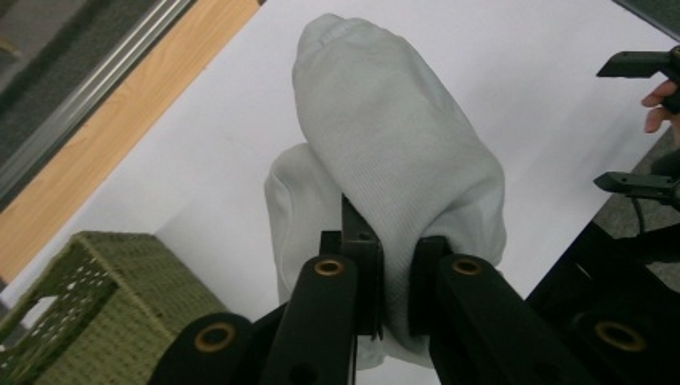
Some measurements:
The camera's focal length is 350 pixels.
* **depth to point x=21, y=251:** 0.471 meters
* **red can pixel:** not in this picture
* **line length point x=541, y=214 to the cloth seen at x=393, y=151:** 0.382 meters
